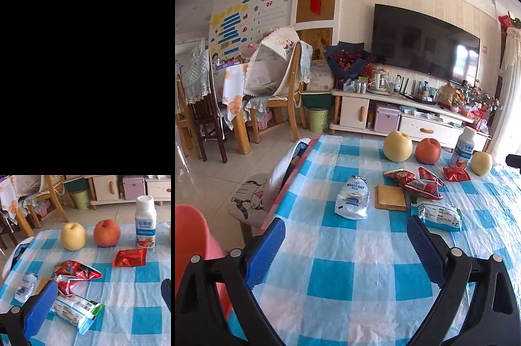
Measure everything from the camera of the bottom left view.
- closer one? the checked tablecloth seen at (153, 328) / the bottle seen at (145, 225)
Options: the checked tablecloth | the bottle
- the checked tablecloth
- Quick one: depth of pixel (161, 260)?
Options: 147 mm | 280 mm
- 280 mm
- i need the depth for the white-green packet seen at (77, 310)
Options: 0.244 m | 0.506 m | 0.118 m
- 0.244 m
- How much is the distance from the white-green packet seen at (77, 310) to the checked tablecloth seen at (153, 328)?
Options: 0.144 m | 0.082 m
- 0.144 m
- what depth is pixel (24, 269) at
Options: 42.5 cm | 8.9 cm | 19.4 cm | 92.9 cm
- 42.5 cm
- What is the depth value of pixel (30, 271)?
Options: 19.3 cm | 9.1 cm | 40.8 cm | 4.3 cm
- 40.8 cm
